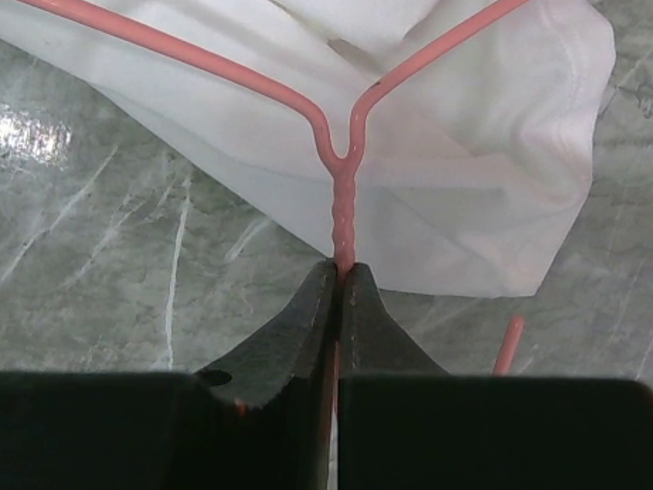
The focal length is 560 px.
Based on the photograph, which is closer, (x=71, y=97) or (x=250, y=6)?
(x=250, y=6)

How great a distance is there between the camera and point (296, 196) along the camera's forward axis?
0.173 metres

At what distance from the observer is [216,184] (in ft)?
0.585

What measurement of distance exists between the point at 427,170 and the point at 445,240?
3.2 cm

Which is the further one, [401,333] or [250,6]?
[250,6]

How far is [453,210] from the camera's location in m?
0.176

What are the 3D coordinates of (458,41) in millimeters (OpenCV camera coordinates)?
(42, -64, 169)

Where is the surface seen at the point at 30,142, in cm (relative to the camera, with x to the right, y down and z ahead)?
(-8.5, -3.0, 16.3)

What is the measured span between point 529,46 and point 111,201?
0.140 meters

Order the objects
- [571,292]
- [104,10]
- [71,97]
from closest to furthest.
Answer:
[104,10], [71,97], [571,292]

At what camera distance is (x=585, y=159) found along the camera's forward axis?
0.190 meters

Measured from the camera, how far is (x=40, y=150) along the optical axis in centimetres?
16.5

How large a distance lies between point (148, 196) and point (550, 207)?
0.128 meters

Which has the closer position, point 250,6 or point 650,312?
point 250,6

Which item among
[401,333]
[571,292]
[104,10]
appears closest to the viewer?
[401,333]

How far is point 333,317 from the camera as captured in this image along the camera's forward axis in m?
0.108

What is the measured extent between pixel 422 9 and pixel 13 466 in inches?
5.12

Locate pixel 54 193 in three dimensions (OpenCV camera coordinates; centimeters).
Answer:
(-8.1, -1.6, 17.0)

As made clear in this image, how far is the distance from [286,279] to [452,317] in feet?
0.221

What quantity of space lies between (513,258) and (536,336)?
0.165 ft

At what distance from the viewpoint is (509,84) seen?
17.3 cm

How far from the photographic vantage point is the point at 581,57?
0.166 m

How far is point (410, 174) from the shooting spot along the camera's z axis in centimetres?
16.5
